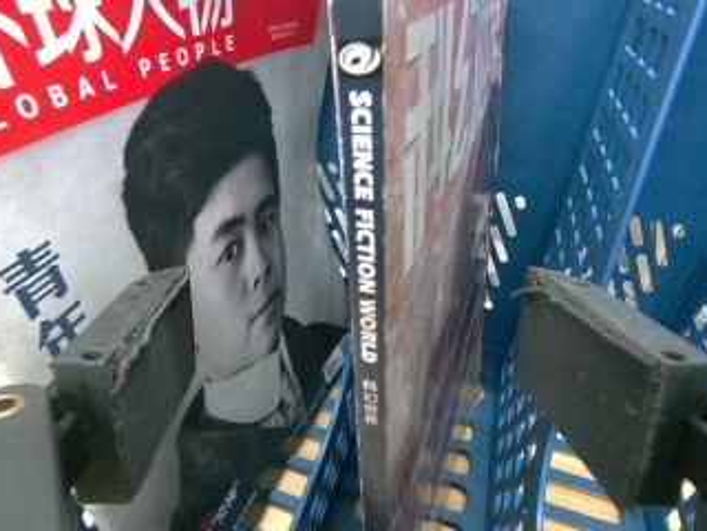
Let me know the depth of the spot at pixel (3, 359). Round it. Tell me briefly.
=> Approximately 12 cm.
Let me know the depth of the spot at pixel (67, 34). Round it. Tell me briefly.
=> Approximately 13 cm.
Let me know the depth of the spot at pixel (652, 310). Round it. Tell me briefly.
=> Approximately 30 cm.
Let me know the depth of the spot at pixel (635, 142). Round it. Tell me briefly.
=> Approximately 17 cm.
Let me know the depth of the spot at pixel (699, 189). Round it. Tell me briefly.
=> Approximately 26 cm.
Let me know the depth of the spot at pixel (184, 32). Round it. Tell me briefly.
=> Approximately 17 cm.
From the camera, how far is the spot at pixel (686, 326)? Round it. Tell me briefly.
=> Maybe 28 cm.
